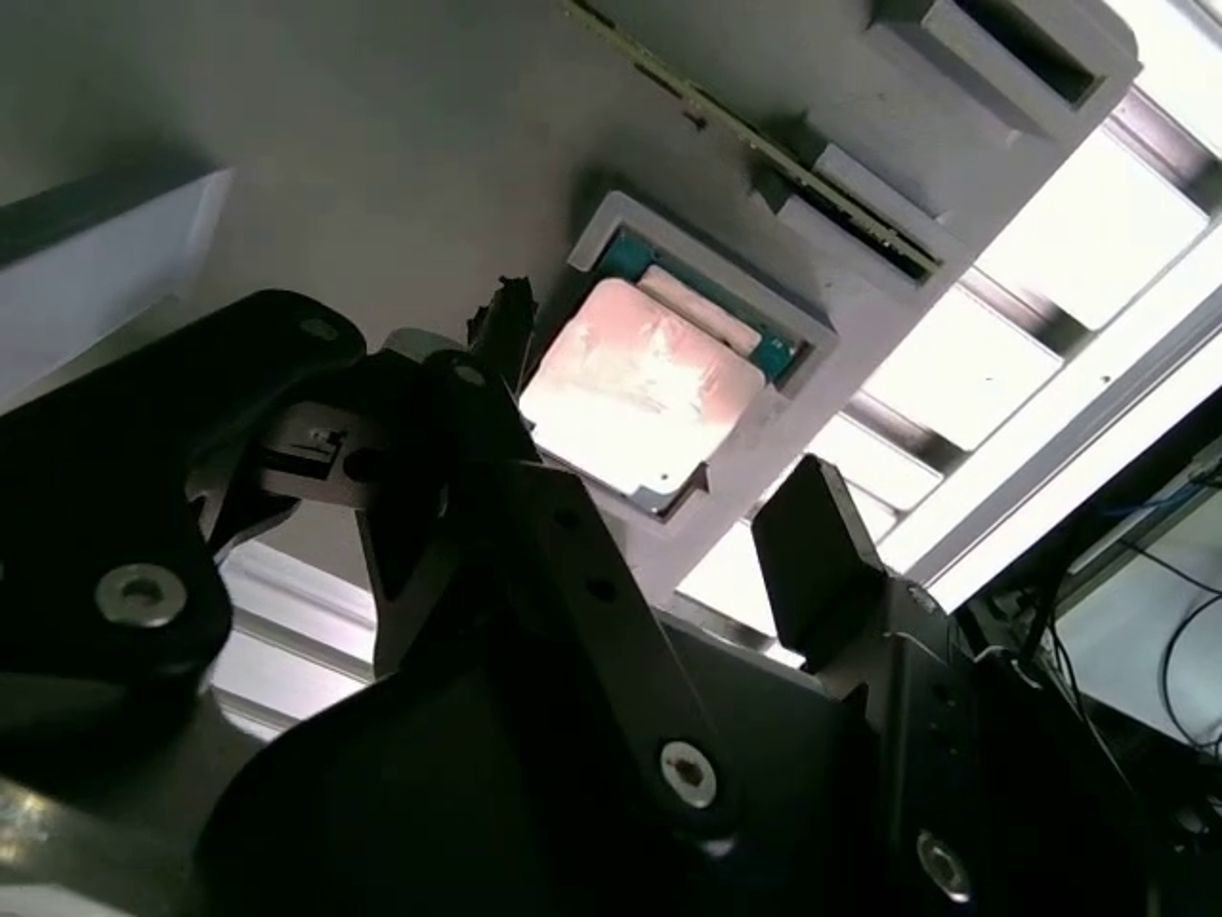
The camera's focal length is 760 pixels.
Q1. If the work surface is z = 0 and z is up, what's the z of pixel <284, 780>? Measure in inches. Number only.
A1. 4.9

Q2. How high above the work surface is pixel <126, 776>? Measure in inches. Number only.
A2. 5.0

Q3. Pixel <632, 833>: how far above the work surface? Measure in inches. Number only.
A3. 4.9

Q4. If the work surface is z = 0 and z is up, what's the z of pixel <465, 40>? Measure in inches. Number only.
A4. 0.0

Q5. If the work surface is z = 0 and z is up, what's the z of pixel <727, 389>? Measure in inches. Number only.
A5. 0.6

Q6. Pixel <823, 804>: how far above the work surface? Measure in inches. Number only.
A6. 4.5

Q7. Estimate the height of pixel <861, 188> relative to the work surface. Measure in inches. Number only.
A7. 0.9

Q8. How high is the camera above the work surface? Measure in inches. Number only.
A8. 6.3

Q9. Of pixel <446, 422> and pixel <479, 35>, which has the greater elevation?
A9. pixel <446, 422>

